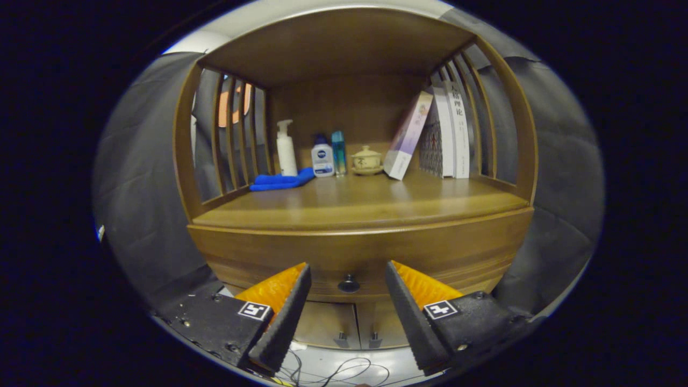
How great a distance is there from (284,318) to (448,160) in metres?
0.40

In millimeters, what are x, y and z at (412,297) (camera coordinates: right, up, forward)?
(40, -73, 84)

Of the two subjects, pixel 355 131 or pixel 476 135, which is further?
pixel 355 131

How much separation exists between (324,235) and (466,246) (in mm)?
166

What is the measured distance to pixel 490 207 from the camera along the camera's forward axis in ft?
0.54

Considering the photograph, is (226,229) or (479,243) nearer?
(479,243)

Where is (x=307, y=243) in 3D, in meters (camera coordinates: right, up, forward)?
(-0.043, -0.057, 0.171)

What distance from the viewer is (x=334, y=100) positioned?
447mm

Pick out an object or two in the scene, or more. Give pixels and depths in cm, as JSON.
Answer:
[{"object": "lidded cup", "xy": [366, 160], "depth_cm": 42.7}, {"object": "drawer", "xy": [360, 252], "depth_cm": 16.9}, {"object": "worktop", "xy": [360, 207], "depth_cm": 21.7}, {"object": "blue cloth", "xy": [282, 181], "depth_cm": 38.3}, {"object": "thin blue bottle", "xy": [339, 152], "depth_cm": 47.1}, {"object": "pump bottle", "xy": [285, 147], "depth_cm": 43.4}]

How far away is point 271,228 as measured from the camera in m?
0.18

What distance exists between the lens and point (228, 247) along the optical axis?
184mm

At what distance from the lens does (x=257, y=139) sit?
446mm

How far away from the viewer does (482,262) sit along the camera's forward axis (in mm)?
166

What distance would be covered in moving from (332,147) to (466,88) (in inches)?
15.71

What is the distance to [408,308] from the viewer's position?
0.08 m

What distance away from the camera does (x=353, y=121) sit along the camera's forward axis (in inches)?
18.39

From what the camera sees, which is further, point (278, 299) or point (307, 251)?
point (307, 251)

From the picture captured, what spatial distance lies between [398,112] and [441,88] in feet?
0.60
